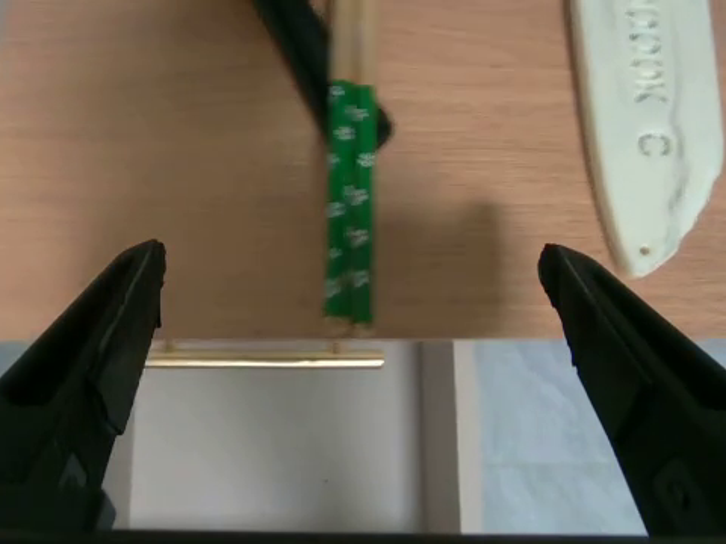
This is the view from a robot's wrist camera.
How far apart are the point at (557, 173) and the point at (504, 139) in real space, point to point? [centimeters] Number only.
2.3
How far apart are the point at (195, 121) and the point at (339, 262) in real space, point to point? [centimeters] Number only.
7.7
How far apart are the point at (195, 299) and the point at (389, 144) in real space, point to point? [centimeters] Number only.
9.2
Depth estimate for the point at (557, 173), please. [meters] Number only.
0.192
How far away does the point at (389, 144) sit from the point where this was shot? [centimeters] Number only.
19.0
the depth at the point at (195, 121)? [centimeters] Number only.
18.1
